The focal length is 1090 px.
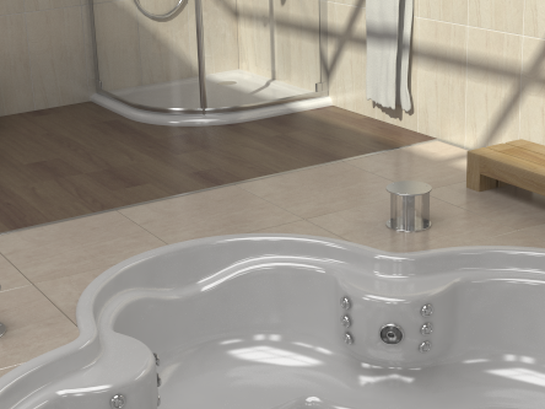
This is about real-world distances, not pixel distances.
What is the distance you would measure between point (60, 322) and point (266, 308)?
2.68 feet

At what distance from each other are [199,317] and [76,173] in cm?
112

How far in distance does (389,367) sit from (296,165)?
1212mm

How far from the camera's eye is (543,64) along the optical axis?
4117mm

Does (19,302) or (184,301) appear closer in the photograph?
(19,302)

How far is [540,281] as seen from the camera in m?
3.38

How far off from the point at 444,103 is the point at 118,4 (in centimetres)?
164

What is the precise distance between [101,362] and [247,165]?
168 centimetres

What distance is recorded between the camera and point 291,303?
3602 millimetres

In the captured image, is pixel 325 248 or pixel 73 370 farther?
pixel 325 248

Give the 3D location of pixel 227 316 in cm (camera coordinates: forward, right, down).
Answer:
(362, -15, 37)

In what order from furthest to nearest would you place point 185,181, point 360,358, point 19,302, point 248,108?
point 248,108 > point 185,181 > point 360,358 > point 19,302

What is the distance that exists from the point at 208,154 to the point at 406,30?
100cm

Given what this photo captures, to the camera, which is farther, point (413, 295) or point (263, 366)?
point (263, 366)

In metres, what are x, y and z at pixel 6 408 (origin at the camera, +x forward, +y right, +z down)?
(2.66, -0.66, 0.51)

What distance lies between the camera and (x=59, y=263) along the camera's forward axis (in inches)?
137

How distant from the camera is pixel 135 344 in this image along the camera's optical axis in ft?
9.90

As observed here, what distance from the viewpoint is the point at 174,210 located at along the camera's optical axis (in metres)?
3.94

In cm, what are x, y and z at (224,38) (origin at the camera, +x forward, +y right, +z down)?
(500, -22, -76)

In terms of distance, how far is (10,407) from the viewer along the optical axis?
8.78 ft

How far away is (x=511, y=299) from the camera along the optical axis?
3424 millimetres

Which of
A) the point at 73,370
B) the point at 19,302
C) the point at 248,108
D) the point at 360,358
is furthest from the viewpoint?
the point at 248,108

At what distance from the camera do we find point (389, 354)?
3.34 metres
